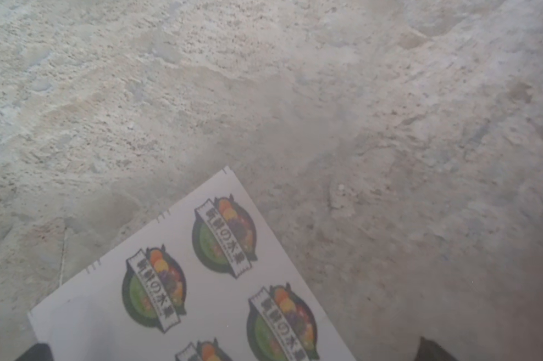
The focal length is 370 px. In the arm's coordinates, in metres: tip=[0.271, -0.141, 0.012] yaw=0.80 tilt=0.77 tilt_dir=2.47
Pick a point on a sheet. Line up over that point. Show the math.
Sheet: pixel (212, 330)
Spot straight below the gripper: (236, 349)
Error right in the image ~ -0.007 m
Error up in the image ~ 0.004 m
Image right, in the arm's axes = (cos(yaw), sin(yaw)) = (cos(0.80), sin(0.80)) = (0.697, 0.717)
Image up, in the arm's axes = (-sin(yaw), cos(yaw)) = (-0.717, 0.697)
Move = error right * image right + error up * image up = -0.007 * (0.697, 0.717) + 0.004 * (-0.717, 0.697) = (-0.008, -0.002) m
Target = tip + move = (0.271, -0.141) + (-0.008, -0.002) = (0.263, -0.143) m
Distance to move = sqrt((-0.008)**2 + (-0.002)**2) = 0.008 m
Lined up to begin with (within 0.02 m)? 0.008 < 0.02, so yes
